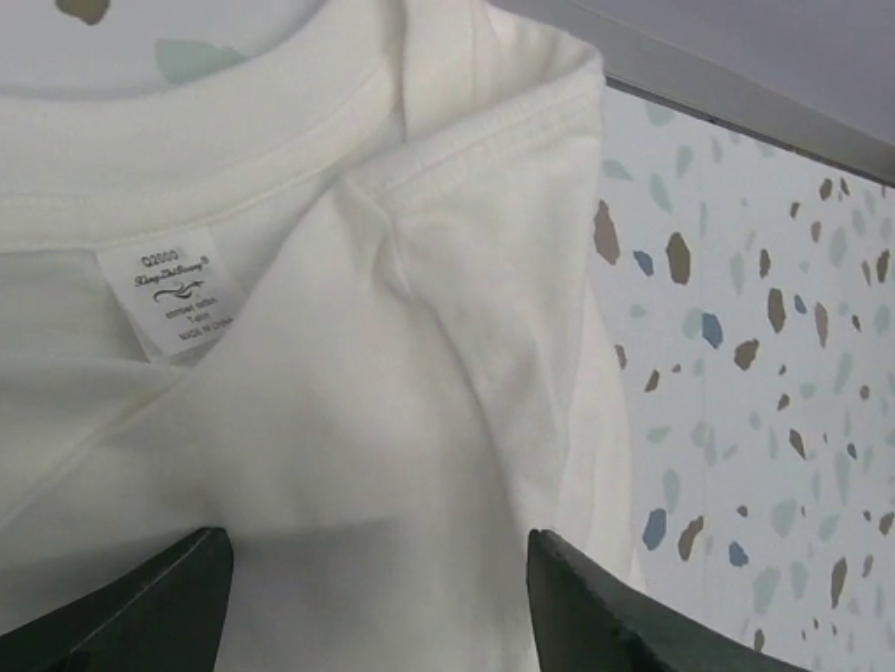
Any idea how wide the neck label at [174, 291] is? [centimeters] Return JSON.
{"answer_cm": 2.3}
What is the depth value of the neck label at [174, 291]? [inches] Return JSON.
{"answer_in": 5.8}
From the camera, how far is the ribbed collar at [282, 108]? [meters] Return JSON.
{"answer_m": 0.162}
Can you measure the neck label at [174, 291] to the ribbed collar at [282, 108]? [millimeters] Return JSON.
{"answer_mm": 52}
